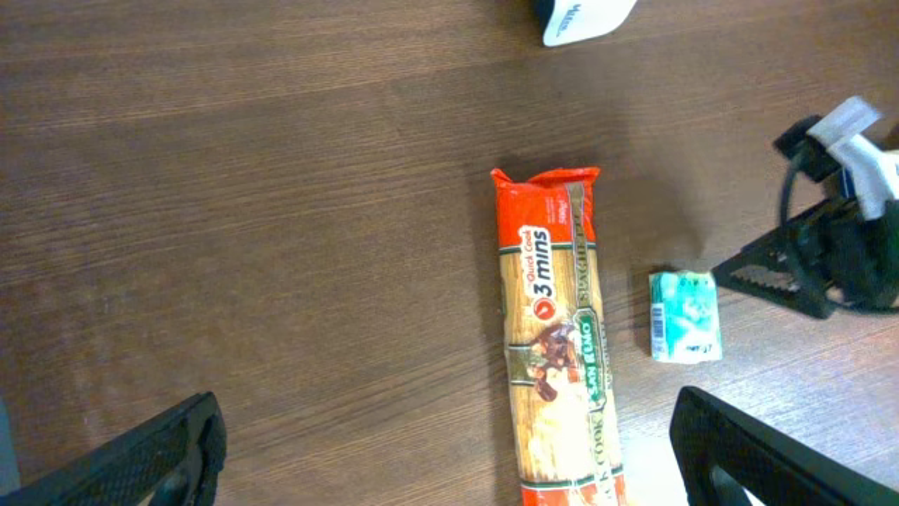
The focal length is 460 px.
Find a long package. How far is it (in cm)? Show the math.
Position in the image: (556, 352)
Edge pixels: (506, 341), (603, 333)
Apparent size = sqrt((603 - 506)^2 + (341 - 333)^2) = 97 px
True size: about 7.7 cm
Distance = focal length * true size / apparent size = 460 * 7.7 / 97 = 36.5 cm
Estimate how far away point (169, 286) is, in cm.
34.1
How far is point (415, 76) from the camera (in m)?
0.403
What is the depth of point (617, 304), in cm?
40.8
